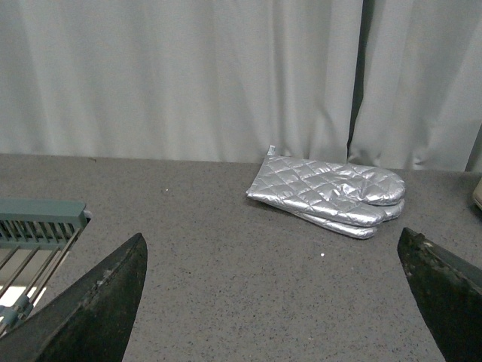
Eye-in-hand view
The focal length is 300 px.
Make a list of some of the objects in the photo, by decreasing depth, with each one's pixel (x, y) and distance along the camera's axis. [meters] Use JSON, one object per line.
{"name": "gray curtain", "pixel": [401, 86], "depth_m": 0.565}
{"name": "silver quilted oven mitt", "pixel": [351, 200], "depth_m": 0.497}
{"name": "green dish rack", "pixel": [35, 226], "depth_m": 0.497}

